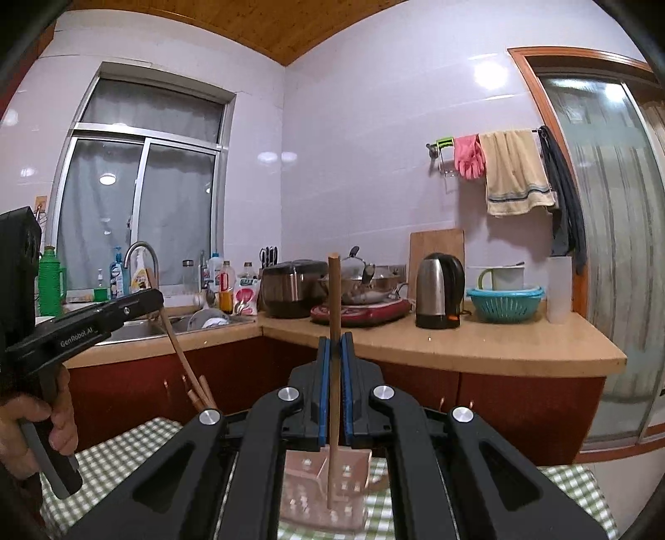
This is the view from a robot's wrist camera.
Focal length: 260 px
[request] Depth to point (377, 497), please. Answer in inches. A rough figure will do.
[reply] 12
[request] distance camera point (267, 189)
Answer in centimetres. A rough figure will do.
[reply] 165
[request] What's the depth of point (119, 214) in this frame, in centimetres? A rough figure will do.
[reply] 101
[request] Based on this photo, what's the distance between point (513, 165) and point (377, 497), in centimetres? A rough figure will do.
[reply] 110
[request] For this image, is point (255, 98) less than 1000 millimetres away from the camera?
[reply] no
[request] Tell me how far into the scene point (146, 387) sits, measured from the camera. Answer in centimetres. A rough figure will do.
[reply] 57
